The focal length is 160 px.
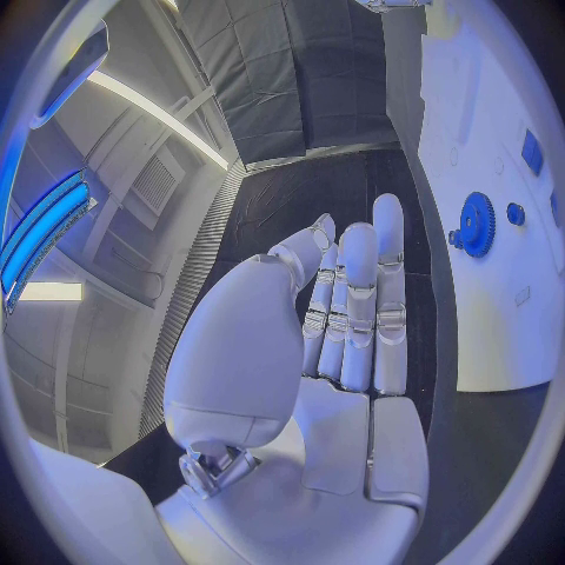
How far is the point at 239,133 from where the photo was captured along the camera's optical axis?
3.324ft

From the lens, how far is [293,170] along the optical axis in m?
1.095

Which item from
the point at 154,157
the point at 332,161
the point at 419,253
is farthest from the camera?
the point at 154,157

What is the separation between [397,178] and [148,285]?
2337mm

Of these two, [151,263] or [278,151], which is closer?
[278,151]

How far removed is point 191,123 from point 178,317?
2305 mm

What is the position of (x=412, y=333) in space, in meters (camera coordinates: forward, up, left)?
(0.533, -0.166, -0.530)

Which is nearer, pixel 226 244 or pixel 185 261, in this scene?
pixel 226 244

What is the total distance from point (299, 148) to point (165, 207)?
1.784 meters

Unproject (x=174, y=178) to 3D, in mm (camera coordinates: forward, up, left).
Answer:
(1685, 1137, 1479)

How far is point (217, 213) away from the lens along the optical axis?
144.5 cm

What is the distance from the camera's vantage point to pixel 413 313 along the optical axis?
0.551 metres

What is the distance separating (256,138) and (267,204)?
45.1 cm

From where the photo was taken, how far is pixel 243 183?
137.6 centimetres

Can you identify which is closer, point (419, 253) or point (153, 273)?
point (419, 253)

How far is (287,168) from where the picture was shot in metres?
1.134

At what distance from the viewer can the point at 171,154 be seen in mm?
1563

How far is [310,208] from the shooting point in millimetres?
909

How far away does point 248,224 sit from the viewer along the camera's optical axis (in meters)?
1.118

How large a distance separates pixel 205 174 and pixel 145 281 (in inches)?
55.53

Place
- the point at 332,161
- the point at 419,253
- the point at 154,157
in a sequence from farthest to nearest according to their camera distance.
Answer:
the point at 154,157
the point at 332,161
the point at 419,253

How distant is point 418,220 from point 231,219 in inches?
51.02

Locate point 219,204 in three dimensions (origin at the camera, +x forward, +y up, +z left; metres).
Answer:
(1.478, 0.647, 0.663)
